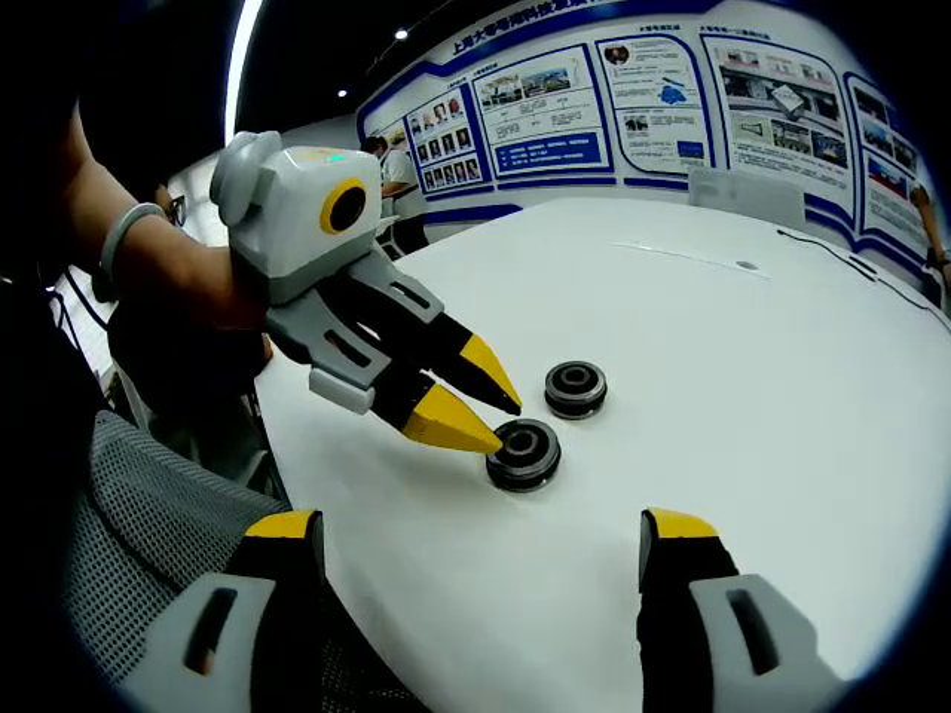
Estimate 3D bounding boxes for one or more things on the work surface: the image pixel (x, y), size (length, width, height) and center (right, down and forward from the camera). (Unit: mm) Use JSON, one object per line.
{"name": "black round bearing", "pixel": [574, 389], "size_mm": [40, 38, 21], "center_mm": [70, 23, 209]}

